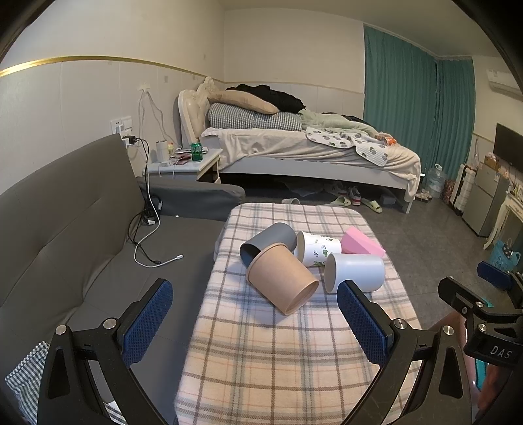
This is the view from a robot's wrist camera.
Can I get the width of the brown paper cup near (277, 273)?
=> Approximately 7.4 centimetres
